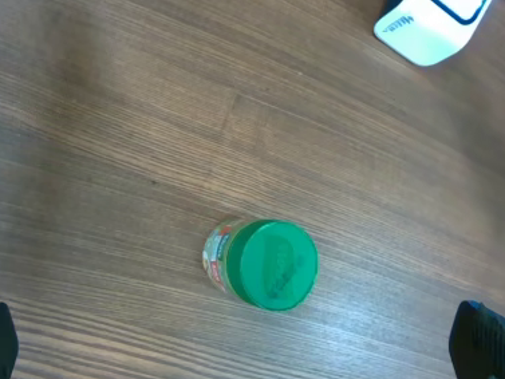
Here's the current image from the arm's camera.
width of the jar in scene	6.1 centimetres.
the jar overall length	9.5 centimetres.
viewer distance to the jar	30.9 centimetres.
